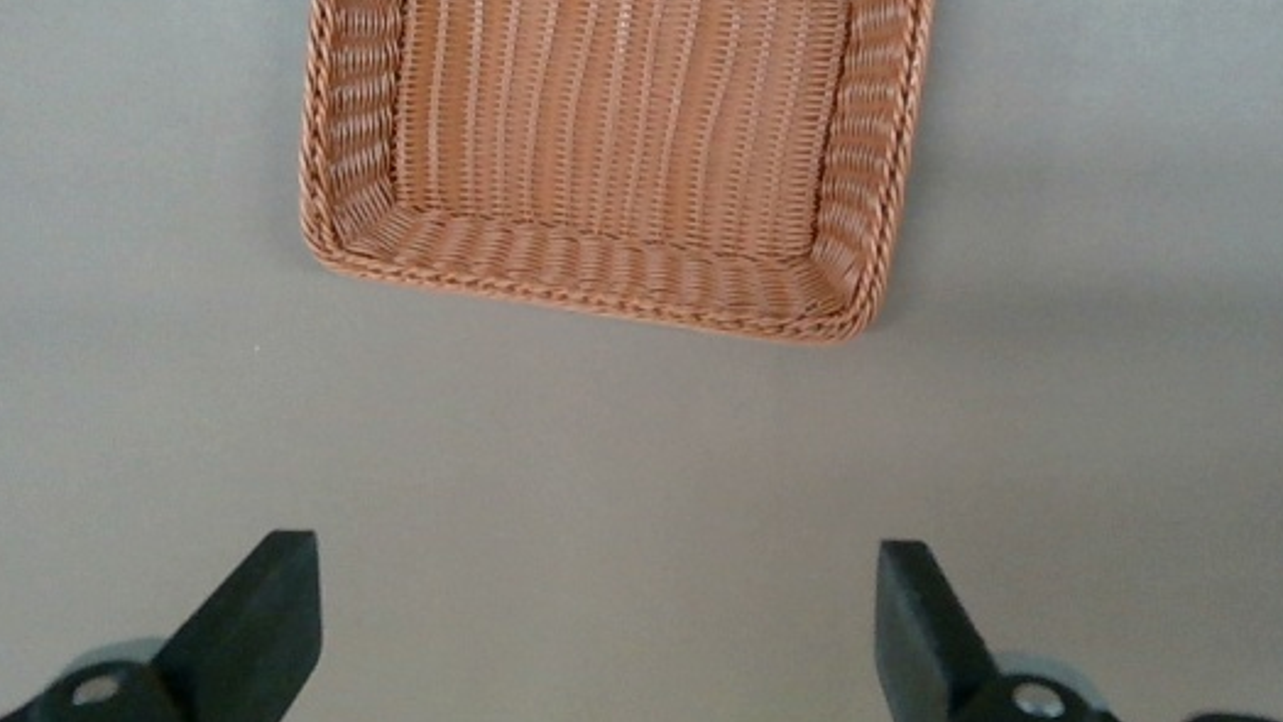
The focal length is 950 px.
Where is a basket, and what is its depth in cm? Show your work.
Pixel: (605, 94)
Edge pixels: (309, 49), (912, 139)
Size in the image = √((912 − 309)² + (139 − 49)²) = 610 px
True size ≈ 34.6 cm
Distance = focal length × true size / size in the image = 950 × 34.6 / 610 = 53.9 cm
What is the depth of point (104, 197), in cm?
61.6
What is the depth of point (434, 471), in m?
0.642
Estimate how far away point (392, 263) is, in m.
0.561
